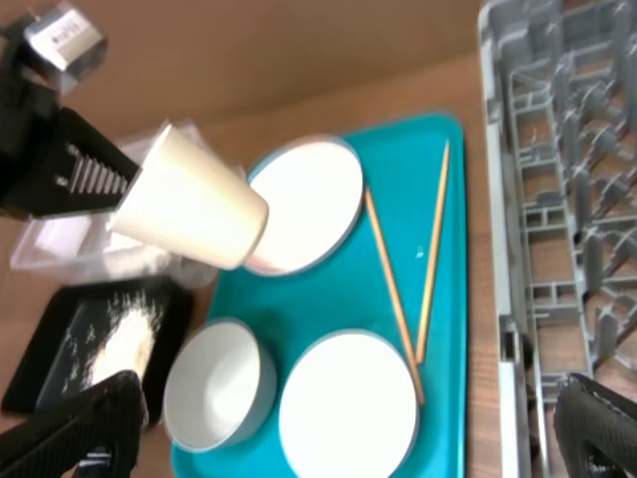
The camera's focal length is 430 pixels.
Looking through the camera, the spot at pixel (67, 263) is about 62.0 cm away.
Weighing the spot at pixel (287, 170) against the spot at pixel (516, 148) for camera distance, the nearer is the spot at pixel (516, 148).
From the lens, the spot at pixel (607, 384) is about 28.7 cm away.
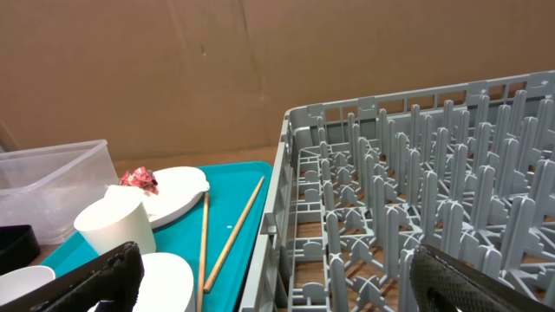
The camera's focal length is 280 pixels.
Looking through the camera, the spot at pixel (200, 72) is about 59.9 cm away.
Weighing the spot at pixel (396, 107) against the spot at pixel (413, 191) for camera distance, the nearer is the spot at pixel (413, 191).
From the lens, the spot at pixel (40, 260) is about 42.0 cm away.
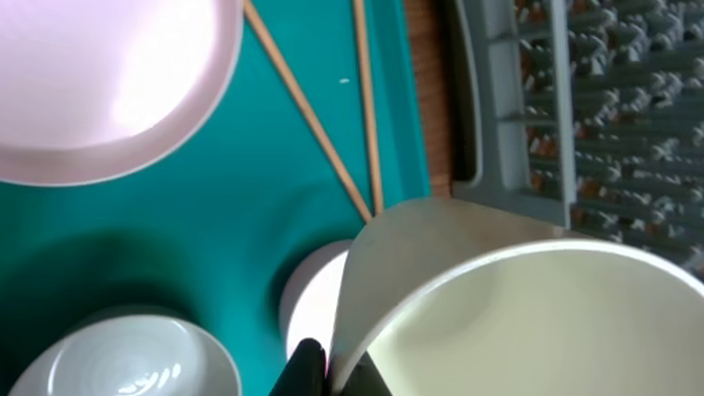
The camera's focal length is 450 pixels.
Looking through the camera, the spot at pixel (694, 63) is about 40.4 cm away.
Weighing the spot at pixel (506, 181) against the spot at pixel (624, 100) for camera distance, the nearer is the spot at pixel (506, 181).
From the lens, the spot at pixel (554, 184) is about 29.9 cm away.
